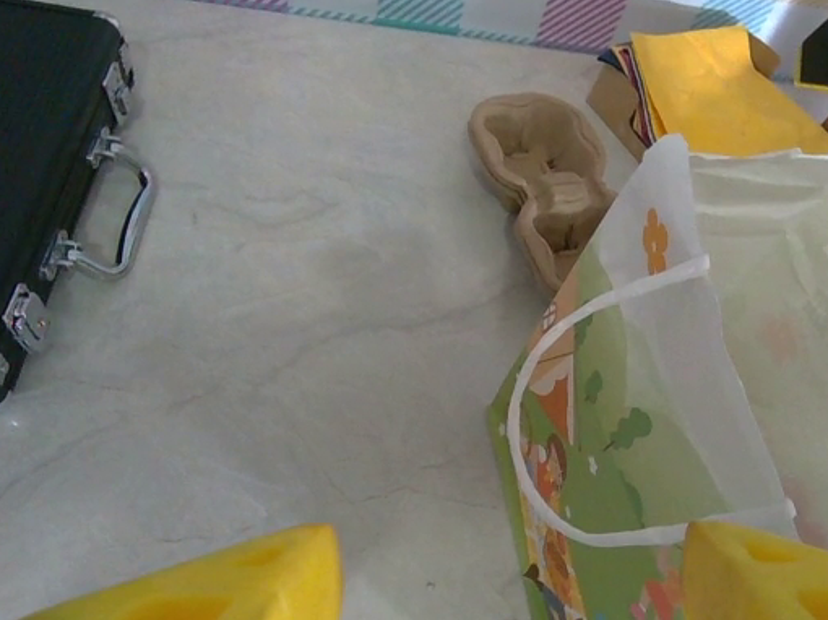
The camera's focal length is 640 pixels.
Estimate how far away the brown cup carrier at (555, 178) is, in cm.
53.3
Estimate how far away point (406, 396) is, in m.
0.433
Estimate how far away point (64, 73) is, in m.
0.425
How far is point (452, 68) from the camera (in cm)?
62.9
